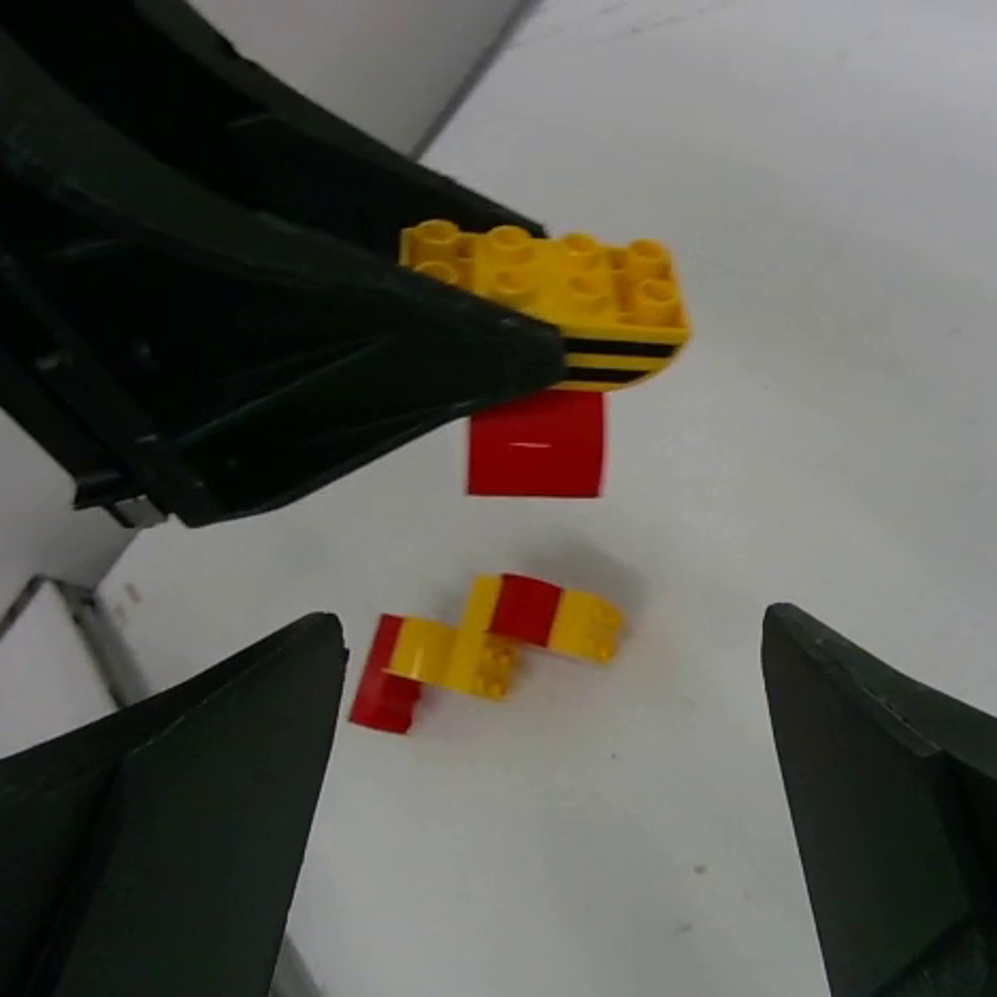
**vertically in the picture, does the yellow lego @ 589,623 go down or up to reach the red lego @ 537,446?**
up

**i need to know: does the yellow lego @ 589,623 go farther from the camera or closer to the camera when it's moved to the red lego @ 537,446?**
closer

